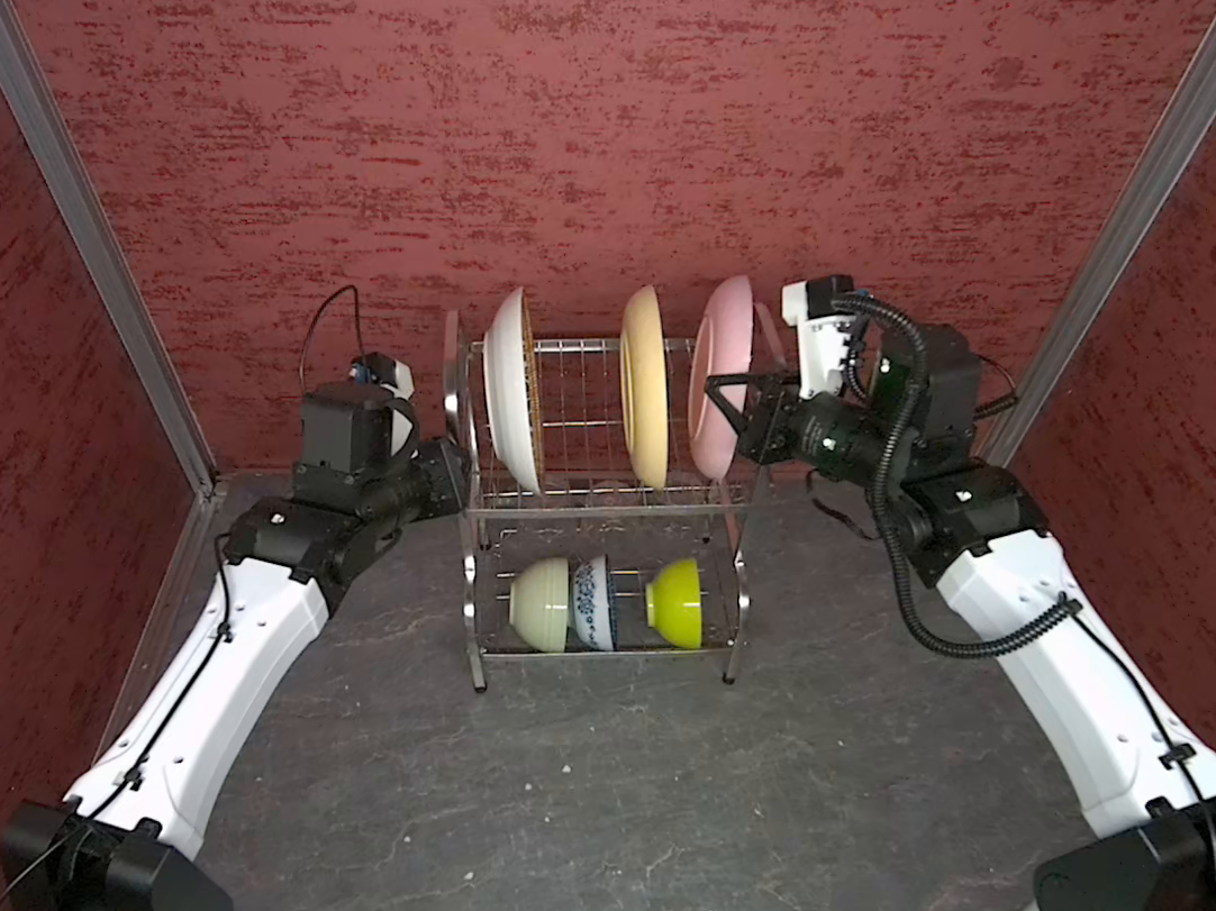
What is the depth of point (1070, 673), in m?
0.47
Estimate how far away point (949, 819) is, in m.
0.91
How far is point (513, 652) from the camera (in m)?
0.95
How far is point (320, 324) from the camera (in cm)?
105.5
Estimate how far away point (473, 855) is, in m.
0.88
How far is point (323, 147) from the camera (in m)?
0.88
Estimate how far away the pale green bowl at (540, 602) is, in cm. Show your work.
Edge pixels: (540, 558), (540, 647)
Real size ≈ 10.1 cm
Apparent size = 647 - 558 = 89 px
Focal length ≈ 810 px
Distance = focal length · real size / apparent size = 810 · 10.1 / 89 = 91.9 cm
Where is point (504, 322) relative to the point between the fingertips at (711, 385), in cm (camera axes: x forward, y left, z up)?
1.2, 18.7, 6.0
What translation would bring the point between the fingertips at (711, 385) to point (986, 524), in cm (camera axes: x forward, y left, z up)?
-20.1, -14.0, -13.1
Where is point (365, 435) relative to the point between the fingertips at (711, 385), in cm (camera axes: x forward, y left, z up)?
-13.9, 27.7, -6.4
